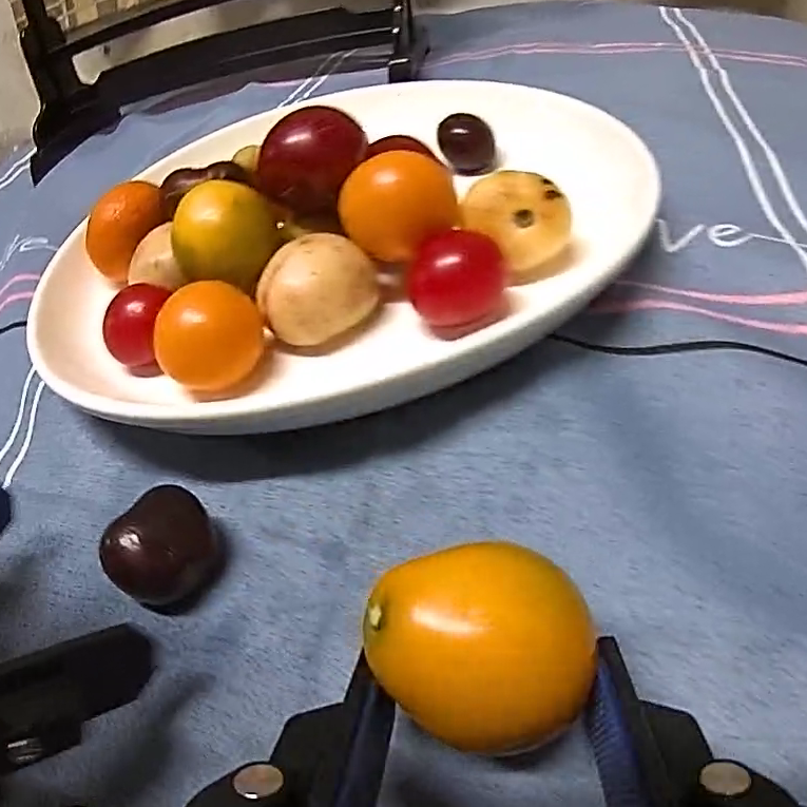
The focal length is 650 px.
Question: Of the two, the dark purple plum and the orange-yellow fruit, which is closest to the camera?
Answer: orange-yellow fruit

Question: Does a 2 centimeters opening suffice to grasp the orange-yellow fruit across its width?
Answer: no

